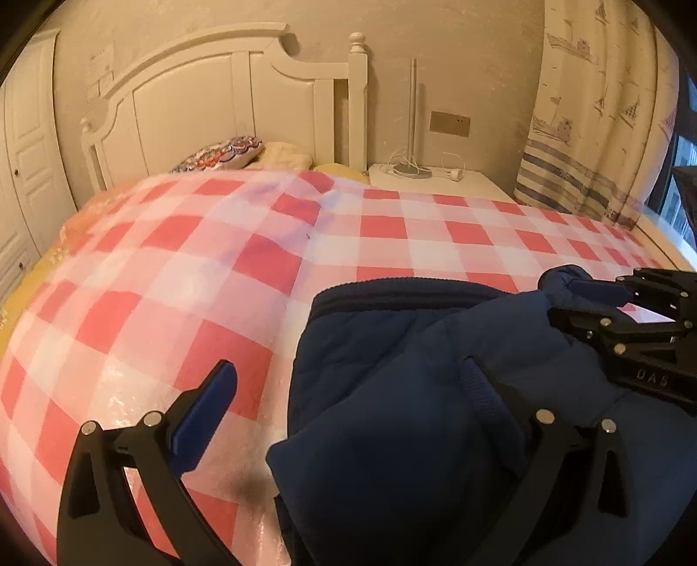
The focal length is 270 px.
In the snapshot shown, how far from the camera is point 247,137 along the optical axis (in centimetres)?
78.8

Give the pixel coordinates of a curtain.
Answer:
(601,130)

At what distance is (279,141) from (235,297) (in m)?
0.967

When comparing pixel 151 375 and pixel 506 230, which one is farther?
pixel 506 230

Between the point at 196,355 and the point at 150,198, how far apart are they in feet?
0.929

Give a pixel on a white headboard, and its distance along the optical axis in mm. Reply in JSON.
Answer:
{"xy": [218, 100], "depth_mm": 798}

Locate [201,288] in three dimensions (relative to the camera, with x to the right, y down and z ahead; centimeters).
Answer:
(-11.2, 0.1, 18.5)

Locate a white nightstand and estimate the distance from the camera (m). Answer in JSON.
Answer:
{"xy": [435, 183], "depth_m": 0.870}

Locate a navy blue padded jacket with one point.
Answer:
[414, 392]

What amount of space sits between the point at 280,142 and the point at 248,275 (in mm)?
894

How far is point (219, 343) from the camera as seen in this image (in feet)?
0.537

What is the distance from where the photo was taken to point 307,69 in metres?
0.739

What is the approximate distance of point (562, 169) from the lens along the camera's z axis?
64.9cm

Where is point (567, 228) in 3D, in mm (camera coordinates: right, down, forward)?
(398, -108, 360)

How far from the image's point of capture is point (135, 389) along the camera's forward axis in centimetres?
11.6

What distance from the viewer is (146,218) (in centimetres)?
24.5

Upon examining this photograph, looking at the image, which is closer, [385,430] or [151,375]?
[385,430]

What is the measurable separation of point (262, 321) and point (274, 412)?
0.071 m

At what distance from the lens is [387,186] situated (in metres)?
0.840

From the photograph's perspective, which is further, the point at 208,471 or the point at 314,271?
the point at 314,271

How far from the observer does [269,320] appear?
0.657 ft
